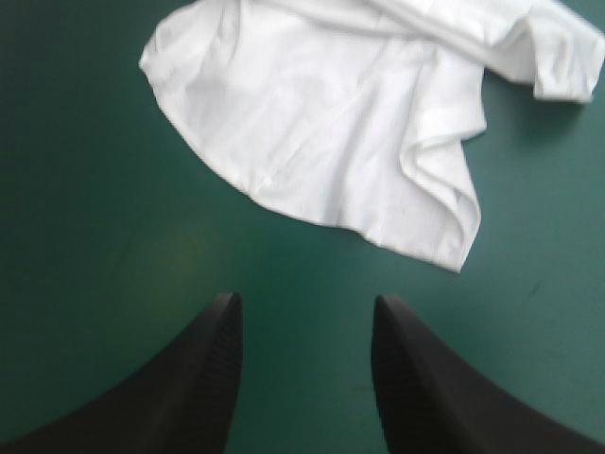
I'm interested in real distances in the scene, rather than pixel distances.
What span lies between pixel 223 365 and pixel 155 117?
0.39m

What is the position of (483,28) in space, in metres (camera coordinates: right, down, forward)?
(0.141, -0.136, 0.365)

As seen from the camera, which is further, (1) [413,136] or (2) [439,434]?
(1) [413,136]

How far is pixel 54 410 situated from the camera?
41.9 cm

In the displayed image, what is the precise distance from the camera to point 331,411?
0.34m

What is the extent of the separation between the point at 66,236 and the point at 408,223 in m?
0.32

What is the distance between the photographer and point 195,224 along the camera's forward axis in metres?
0.41

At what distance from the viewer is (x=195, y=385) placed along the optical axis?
0.255ft

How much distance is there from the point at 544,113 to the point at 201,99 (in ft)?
0.95

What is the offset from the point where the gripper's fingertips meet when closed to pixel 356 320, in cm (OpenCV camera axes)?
(4.0, 5.5, 23.0)

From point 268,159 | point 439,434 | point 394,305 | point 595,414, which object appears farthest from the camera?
point 268,159

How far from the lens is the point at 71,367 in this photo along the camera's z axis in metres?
0.42

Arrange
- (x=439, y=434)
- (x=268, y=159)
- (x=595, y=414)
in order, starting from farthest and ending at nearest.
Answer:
1. (x=268, y=159)
2. (x=595, y=414)
3. (x=439, y=434)

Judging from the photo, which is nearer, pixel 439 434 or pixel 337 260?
pixel 439 434

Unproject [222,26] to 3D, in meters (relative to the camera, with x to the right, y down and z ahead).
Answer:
(-0.076, -0.169, 0.447)

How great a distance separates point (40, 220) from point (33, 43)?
8.13 inches

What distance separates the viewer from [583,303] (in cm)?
31.3

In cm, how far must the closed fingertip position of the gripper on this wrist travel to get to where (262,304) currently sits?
26.2

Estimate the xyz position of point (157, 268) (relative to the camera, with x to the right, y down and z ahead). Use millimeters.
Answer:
(-128, 56, 413)

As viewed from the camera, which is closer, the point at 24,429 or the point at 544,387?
the point at 544,387

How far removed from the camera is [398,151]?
0.37 m

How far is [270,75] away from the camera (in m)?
0.42

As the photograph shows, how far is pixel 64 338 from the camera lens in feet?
1.41

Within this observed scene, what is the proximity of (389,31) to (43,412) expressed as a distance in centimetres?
45.2

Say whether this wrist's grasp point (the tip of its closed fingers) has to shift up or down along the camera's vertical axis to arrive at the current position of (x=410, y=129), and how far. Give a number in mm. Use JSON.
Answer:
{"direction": "up", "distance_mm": 92}

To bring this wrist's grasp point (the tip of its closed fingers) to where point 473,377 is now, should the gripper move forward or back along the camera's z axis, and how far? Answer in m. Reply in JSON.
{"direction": "back", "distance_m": 0.041}

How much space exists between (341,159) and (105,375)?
0.907 feet
